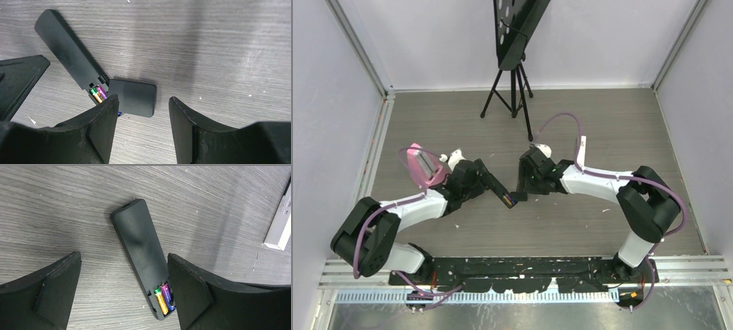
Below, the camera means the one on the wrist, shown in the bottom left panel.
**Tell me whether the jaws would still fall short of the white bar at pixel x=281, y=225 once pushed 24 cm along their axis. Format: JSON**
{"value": false}

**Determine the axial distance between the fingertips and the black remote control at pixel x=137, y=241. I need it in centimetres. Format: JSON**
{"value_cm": 2.2}

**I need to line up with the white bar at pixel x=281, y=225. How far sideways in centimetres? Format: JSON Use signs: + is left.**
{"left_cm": -29.1}

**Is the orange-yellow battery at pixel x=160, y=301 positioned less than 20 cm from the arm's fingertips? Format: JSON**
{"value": true}

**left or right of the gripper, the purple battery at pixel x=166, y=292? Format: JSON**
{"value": "right"}

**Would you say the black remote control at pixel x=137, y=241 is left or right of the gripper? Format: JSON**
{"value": "right"}

